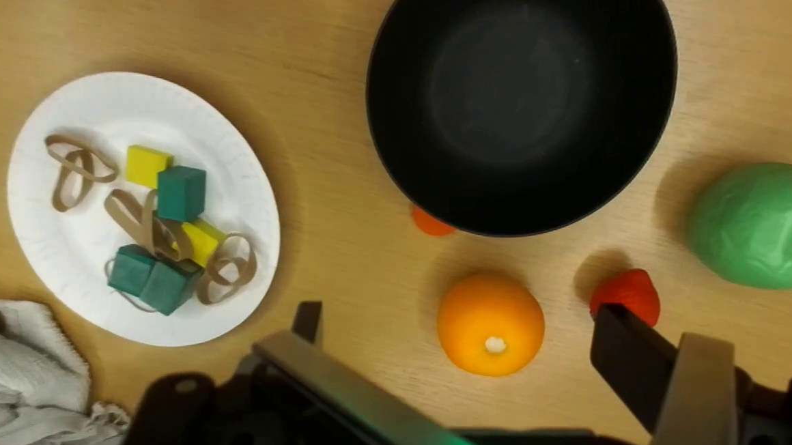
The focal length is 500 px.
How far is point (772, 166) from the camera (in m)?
0.311
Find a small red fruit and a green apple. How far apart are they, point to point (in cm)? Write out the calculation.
Small red fruit: at (633, 290), depth ≈ 35.4 cm
Green apple: at (749, 225), depth ≈ 30.1 cm
Difference across the image ≈ 6.0 cm
Depth difference = 35.4 − 30.1 = 5.3 cm
Straight-line distance = √(difference across the image² + depth difference²) = √(6.0² + 5.3²) = 8.0 cm
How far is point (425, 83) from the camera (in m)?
0.353
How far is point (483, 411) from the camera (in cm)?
43.9
